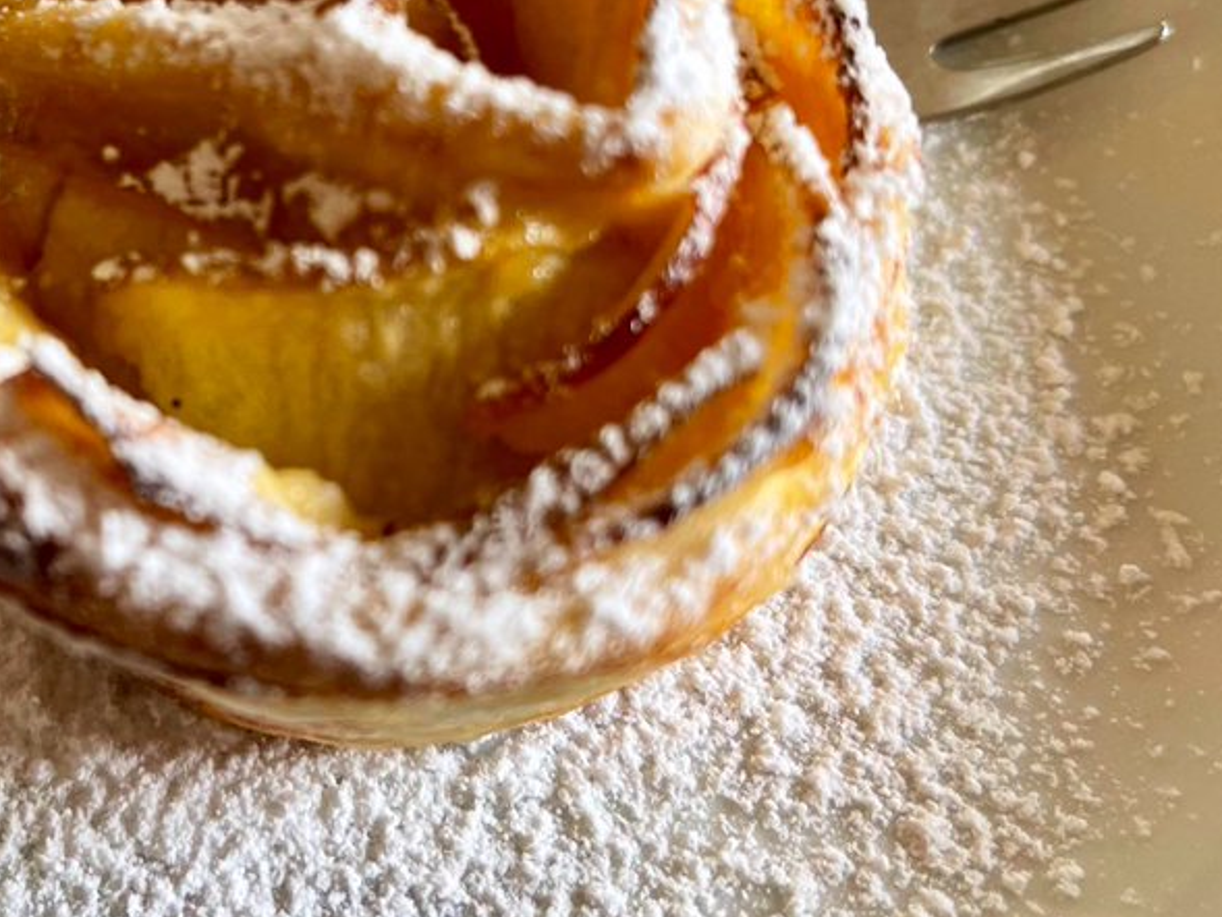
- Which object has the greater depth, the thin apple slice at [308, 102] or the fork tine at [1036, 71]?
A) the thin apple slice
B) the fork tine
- B
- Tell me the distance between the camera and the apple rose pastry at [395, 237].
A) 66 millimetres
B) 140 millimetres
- B
